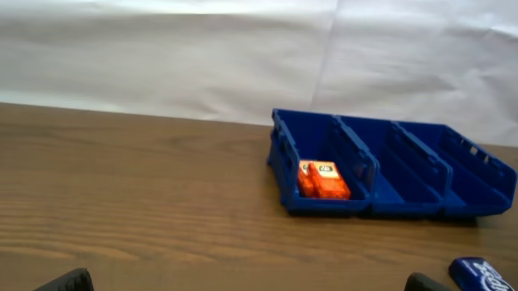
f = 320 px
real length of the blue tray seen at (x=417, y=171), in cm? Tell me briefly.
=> Lengthwise, the blue tray seen at (x=417, y=171) comes in at around 30.8 cm.
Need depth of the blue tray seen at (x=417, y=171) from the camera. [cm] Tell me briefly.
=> Measured from the camera, the blue tray seen at (x=417, y=171) is 42.7 cm away.
